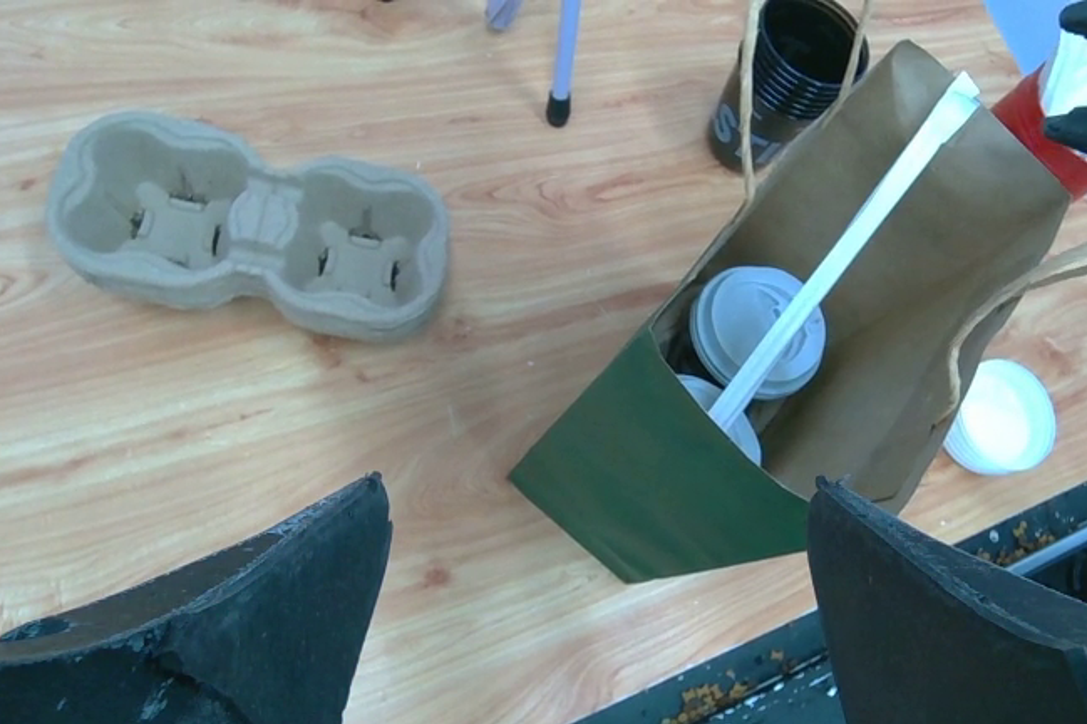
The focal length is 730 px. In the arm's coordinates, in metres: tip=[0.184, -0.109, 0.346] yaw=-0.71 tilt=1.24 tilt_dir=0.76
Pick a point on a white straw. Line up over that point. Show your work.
White straw: pixel (958, 104)
Going straight down, the gripper lands at: (452, 607)
Offset right in the picture ≈ 0.195 m
Offset up in the picture ≈ 0.215 m
Picture right, in the arm's axes = (cos(yaw), sin(yaw)) = (cos(-0.71), sin(-0.71)) = (0.758, -0.652)
Picture up, in the arm's axes = (-sin(yaw), cos(yaw)) = (0.652, 0.758)
Move = offset right × picture right + offset up × picture up = 0.195 × (0.758, -0.652) + 0.215 × (0.652, 0.758) = (0.288, 0.036) m
New position = tip + move = (0.184, -0.109) + (0.288, 0.036) = (0.472, -0.073) m
Length of the move = √(0.288² + 0.036²) = 0.290 m
Lined up before the move (within 0.02 m)? 0.290 ≥ 0.02, so no
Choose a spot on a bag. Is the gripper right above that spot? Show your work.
Bag: pixel (633, 473)
Going straight down, the gripper lands at: (452, 607)
Offset right in the picture ≈ 0.066 m
Offset up in the picture ≈ 0.051 m
Picture right, in the arm's axes = (cos(yaw), sin(yaw)) = (cos(-0.71), sin(-0.71)) = (0.758, -0.652)
Picture up, in the arm's axes = (-sin(yaw), cos(yaw)) = (0.652, 0.758)
Move = offset right × picture right + offset up × picture up = 0.066 × (0.758, -0.652) + 0.051 × (0.652, 0.758) = (0.083, -0.004) m
New position = tip + move = (0.184, -0.109) + (0.083, -0.004) = (0.267, -0.113) m
Length of the move = √(0.083² + (-0.004)²) = 0.083 m
Lined up (within 0.02 m)? 0.083 ≥ 0.02, so no
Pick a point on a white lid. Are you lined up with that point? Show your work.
White lid: pixel (746, 297)
Going straight down, the gripper lands at: (452, 607)
Offset right in the picture ≈ 0.160 m
Offset up in the picture ≈ 0.186 m
Picture right, in the arm's axes = (cos(yaw), sin(yaw)) = (cos(-0.71), sin(-0.71)) = (0.758, -0.652)
Picture up, in the arm's axes = (-sin(yaw), cos(yaw)) = (0.652, 0.758)
Move = offset right × picture right + offset up × picture up = 0.160 × (0.758, -0.652) + 0.186 × (0.652, 0.758) = (0.243, 0.037) m
New position = tip + move = (0.184, -0.109) + (0.243, 0.037) = (0.427, -0.072) m
Length of the move = √(0.243² + 0.037²) = 0.246 m
Lined up (within 0.02 m)? 0.246 ≥ 0.02, so no
